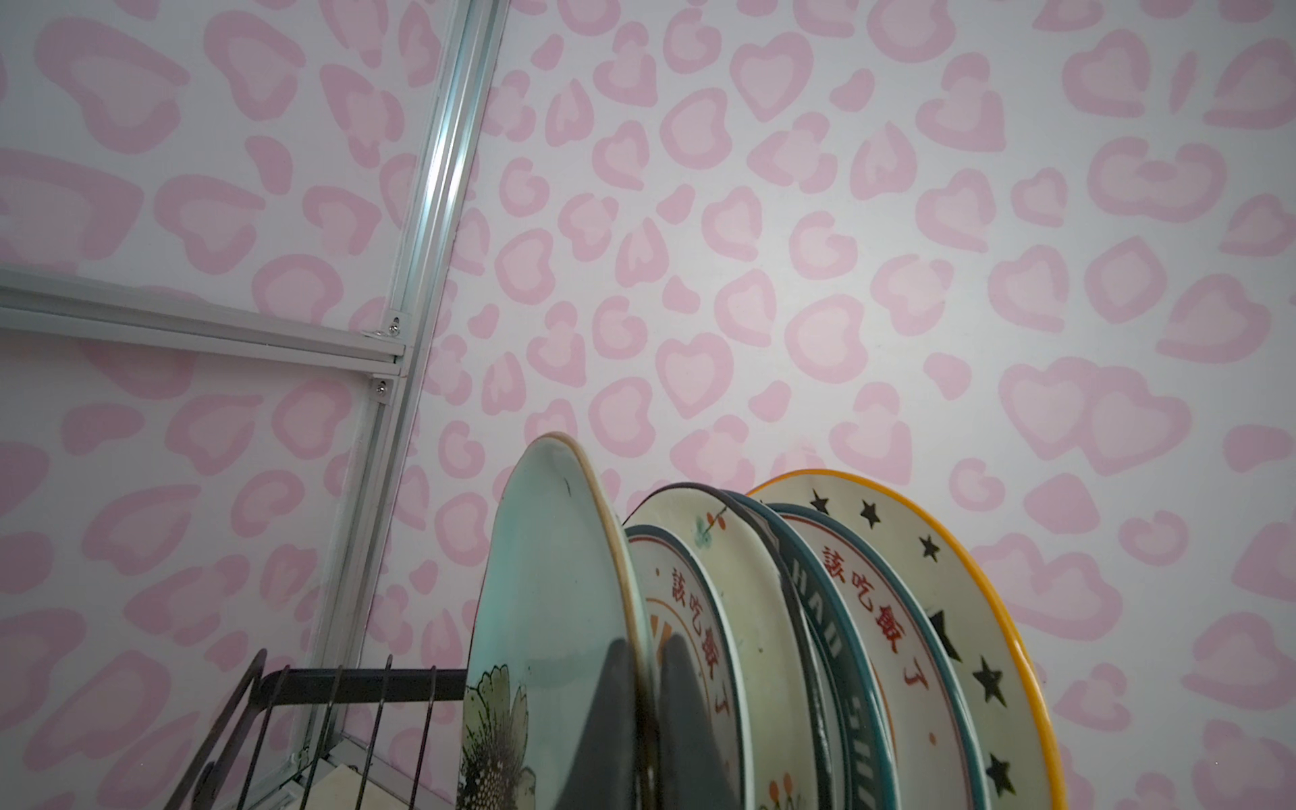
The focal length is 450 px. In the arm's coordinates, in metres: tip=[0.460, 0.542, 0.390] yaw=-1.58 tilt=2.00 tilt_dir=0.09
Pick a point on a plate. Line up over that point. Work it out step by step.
Plate: at (520, 698)
Spot straight below the gripper: (638, 666)
Offset right in the picture ≈ -0.030 m
Offset up in the picture ≈ 0.060 m, ignoring height (the point only appears below the landing spot because of the viewpoint)
Picture right, in the arm's axes = (cos(yaw), sin(yaw)) = (cos(-1.58), sin(-1.58)) = (-0.009, -1.000)
Picture up, in the arm's axes = (-sin(yaw), cos(yaw)) = (1.000, -0.009)
Move = offset right × picture right + offset up × picture up = -0.030 × (-0.009, -1.000) + 0.060 × (1.000, -0.009) = (0.060, 0.029) m
Goal = tip + move = (0.460, 0.542) + (0.060, 0.029) = (0.520, 0.571) m
Length of the move = √(0.060² + 0.029²) = 0.067 m
Lined up to begin with (within 0.02 m)? 0.067 ≥ 0.02, so no
